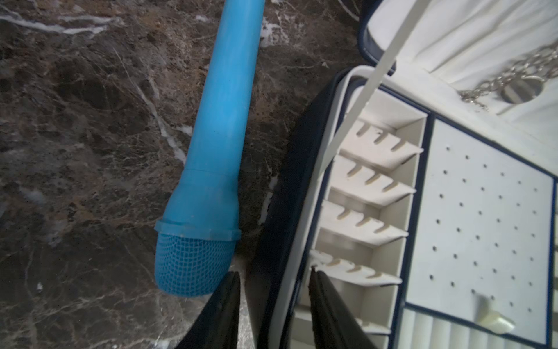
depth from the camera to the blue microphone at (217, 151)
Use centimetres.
~11.9 centimetres

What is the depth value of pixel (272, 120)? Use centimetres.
~17.0 centimetres

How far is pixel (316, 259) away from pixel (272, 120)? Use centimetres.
~11.3 centimetres

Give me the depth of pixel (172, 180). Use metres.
~0.144 metres

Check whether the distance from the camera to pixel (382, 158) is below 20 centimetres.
yes

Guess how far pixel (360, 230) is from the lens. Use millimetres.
~107 millimetres

